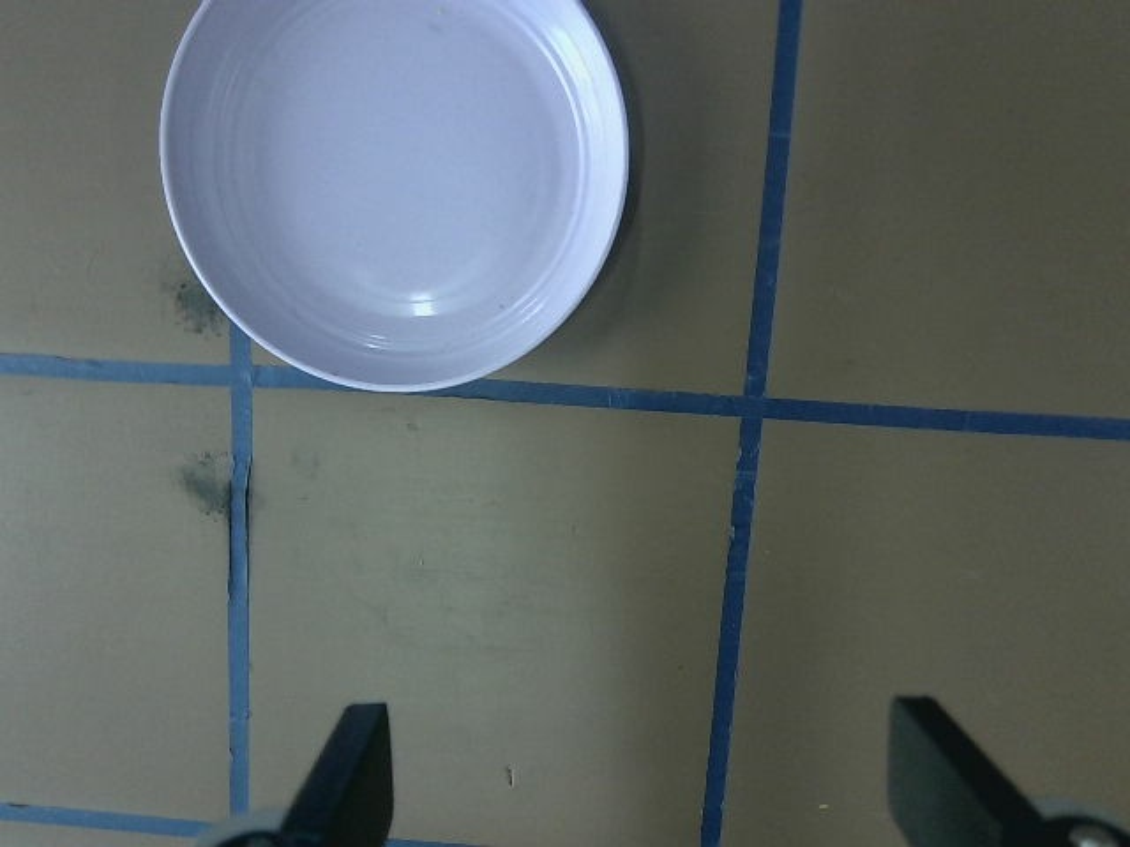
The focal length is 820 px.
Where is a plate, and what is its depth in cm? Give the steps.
Position in the image: (394, 175)
Edge pixels: (166, 195), (624, 195)
Size in pixels = 624 - 166 = 458 px
Physical size ≈ 19.6 cm
Distance from the camera = focal length · physical size / size in pixels = 820 · 19.6 / 458 = 35.1 cm
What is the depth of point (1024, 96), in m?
0.35
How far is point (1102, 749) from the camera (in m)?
0.40
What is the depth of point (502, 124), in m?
0.36
